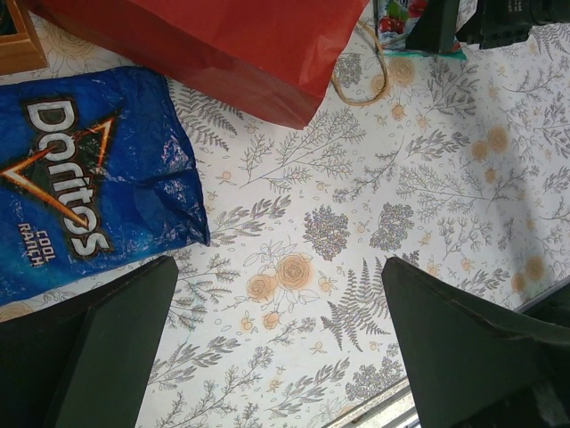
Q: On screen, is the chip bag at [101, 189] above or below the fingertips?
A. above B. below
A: A
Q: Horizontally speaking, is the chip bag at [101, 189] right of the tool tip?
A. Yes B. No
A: B
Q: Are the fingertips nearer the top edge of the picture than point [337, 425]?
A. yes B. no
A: A
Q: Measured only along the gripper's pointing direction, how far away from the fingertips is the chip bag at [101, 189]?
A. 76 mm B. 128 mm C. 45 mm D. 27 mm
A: B
